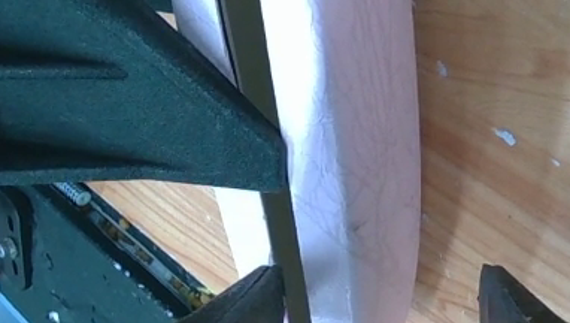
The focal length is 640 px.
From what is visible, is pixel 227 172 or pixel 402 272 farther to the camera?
pixel 402 272

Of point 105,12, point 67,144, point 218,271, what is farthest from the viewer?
point 218,271

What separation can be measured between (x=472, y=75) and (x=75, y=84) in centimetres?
9.9

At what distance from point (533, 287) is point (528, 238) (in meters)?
0.01

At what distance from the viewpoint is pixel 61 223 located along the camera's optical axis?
395 mm

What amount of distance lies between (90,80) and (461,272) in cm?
12.1

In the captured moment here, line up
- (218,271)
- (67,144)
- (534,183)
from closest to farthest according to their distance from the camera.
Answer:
1. (67,144)
2. (534,183)
3. (218,271)

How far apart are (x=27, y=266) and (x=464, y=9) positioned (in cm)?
35.5

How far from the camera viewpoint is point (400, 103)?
14.0 centimetres

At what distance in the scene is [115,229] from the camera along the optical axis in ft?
1.21

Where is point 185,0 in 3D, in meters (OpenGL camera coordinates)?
(-0.017, 0.029, -0.124)

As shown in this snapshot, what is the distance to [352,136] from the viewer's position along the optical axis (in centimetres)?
12.9

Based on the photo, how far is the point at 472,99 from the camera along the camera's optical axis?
0.568 feet

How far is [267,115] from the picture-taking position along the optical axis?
0.13 m

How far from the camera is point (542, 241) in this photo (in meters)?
0.17

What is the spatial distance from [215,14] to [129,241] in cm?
25.9

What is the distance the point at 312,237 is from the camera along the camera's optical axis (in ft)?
0.45

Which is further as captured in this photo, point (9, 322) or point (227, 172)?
point (9, 322)

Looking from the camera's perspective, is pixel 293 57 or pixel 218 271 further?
pixel 218 271

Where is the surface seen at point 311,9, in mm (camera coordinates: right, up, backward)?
(5, 27, -115)

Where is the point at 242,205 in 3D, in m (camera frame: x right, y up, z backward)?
(-0.009, -0.010, -0.143)

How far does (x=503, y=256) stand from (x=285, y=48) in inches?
3.87

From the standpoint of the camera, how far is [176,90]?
12.4 cm
